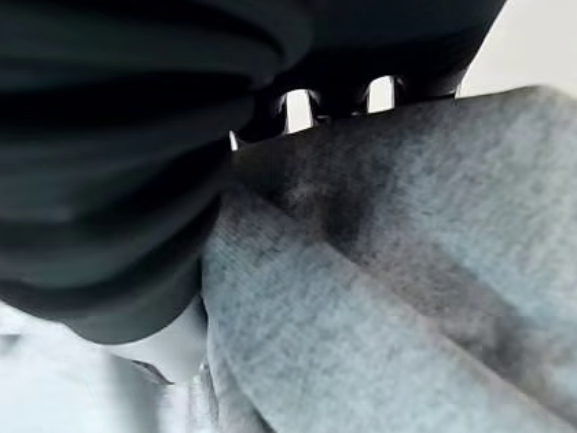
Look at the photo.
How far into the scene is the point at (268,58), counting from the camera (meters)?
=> 0.070 m.
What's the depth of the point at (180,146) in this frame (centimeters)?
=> 6.1 cm.
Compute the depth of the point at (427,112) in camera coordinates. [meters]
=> 0.097 m.
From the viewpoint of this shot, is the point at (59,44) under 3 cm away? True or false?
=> False.
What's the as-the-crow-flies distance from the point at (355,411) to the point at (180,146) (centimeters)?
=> 5.7 cm.
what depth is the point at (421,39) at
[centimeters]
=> 8.5 cm.
